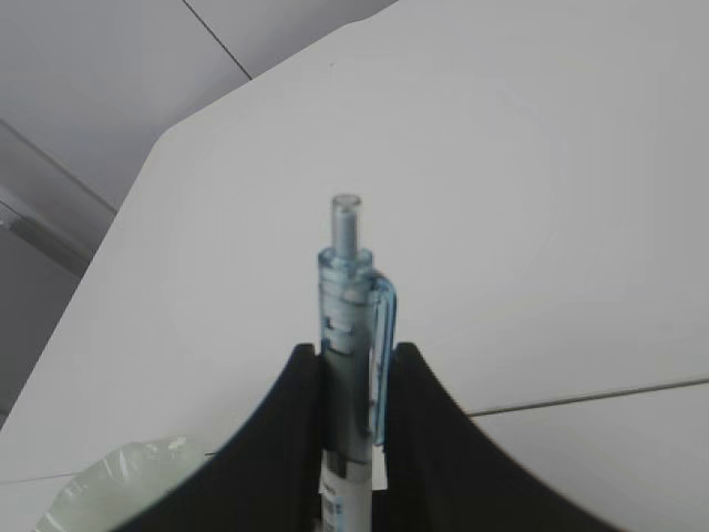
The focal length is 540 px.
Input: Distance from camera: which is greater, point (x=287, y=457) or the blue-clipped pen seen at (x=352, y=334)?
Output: the blue-clipped pen seen at (x=352, y=334)
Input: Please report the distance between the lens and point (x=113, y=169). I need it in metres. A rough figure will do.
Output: 1.09 metres
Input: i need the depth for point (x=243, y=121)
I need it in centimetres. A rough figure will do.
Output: 79 centimetres
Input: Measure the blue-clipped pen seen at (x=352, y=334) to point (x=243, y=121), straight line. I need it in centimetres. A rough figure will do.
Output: 73 centimetres
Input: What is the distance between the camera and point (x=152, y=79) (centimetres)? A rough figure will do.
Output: 95 centimetres
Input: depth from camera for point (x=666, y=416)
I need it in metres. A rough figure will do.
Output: 0.25 metres
